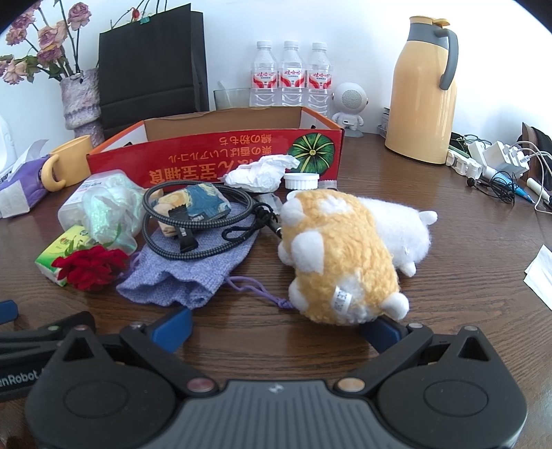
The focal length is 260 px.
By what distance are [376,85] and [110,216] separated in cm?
65.6

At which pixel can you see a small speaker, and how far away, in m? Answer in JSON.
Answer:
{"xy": [350, 103], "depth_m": 0.503}

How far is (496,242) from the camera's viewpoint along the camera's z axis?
22.7 centimetres

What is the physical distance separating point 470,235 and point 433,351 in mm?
241

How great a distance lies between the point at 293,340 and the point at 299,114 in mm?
446

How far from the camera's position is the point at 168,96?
44.6 centimetres

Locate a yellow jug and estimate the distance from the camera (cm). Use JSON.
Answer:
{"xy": [424, 93], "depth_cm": 35.2}

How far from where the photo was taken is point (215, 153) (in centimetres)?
27.9

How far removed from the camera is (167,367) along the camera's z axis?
0.203 ft

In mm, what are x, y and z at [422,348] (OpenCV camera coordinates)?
(49, 34, 72)

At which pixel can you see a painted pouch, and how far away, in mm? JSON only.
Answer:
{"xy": [193, 207], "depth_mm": 220}

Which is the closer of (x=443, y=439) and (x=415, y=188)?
(x=443, y=439)

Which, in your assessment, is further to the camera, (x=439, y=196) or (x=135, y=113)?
(x=135, y=113)

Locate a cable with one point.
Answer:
(204,225)

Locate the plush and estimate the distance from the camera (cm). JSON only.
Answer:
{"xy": [341, 255], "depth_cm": 10.5}

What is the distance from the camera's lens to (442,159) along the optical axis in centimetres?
42.3

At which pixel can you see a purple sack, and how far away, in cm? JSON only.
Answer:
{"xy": [193, 269], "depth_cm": 16.4}

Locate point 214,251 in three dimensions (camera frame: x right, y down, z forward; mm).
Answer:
(-49, 2, 198)

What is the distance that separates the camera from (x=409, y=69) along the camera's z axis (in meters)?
0.350

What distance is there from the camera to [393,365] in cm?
6.3

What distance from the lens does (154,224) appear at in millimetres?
251

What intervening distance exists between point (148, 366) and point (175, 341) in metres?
0.044
